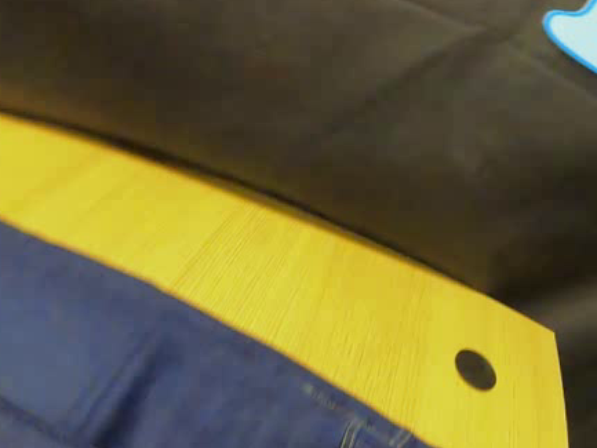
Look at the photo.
What is the distance between pixel [157, 266] and the creased black cloth wall located at [393, 127], measured point to point? Tell me briefly. Close to 267mm.
whats closer to the camera pixel [53, 152] or the creased black cloth wall located at [393, 127]
Tell me briefly. I'd say the creased black cloth wall located at [393, 127].
Measure how far pixel [348, 225] and pixel [262, 163] are from each other. Tell me briefly. Just about 135mm.
